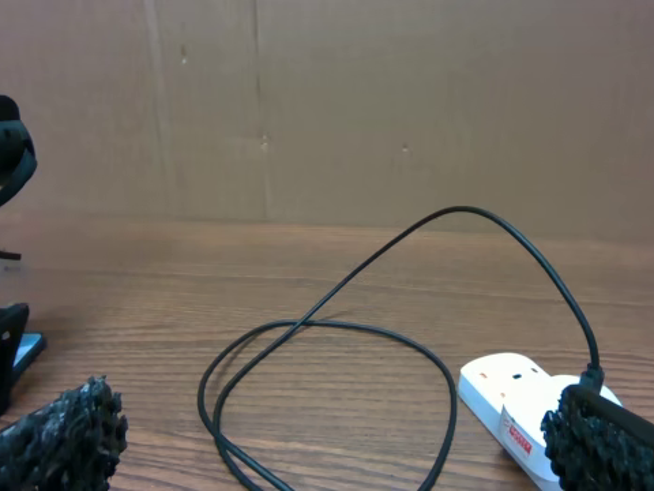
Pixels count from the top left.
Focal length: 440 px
what is distance of the surface at (x=59, y=206) to the camera
Give it in centimeters. 69.3 cm
What's the camera depth reading for the surface at (x=120, y=187)? Give it in centimeters. 66.5 cm
How far would I have to move to get from the surface at (x=405, y=188) to the surface at (x=198, y=348) in a straight line? Give it in centimeters. 35.1 cm
